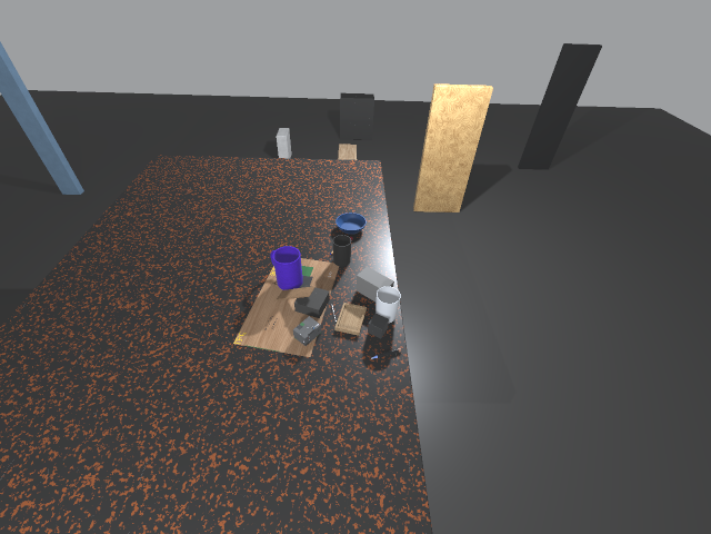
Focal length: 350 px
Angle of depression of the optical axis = 43 degrees
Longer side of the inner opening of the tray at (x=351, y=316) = 3 in
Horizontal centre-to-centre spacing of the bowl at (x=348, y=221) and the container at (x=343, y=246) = 7 in
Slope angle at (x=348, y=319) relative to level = 1 degree
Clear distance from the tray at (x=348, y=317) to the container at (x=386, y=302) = 1 in
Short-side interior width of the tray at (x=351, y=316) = 2 in
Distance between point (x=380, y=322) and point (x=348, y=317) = 4 in
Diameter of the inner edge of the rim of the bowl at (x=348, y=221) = 4 in
